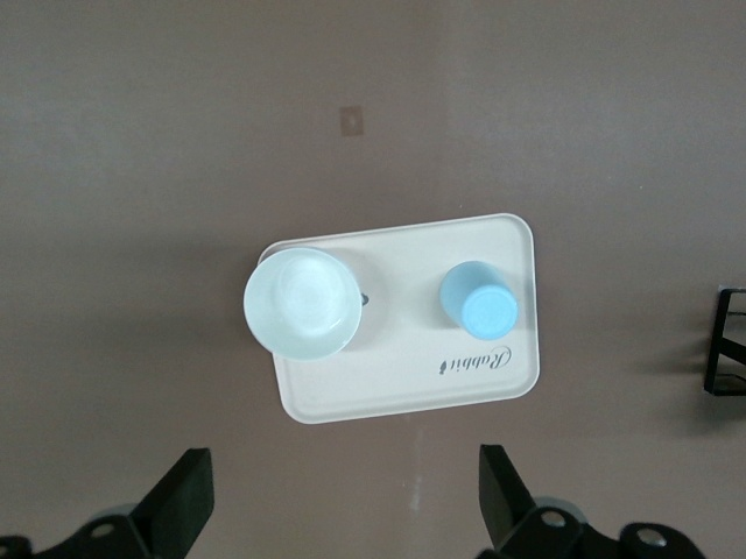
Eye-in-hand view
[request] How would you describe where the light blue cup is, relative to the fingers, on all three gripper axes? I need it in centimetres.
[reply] 10.6 right, 2.5 up and 26.5 forward
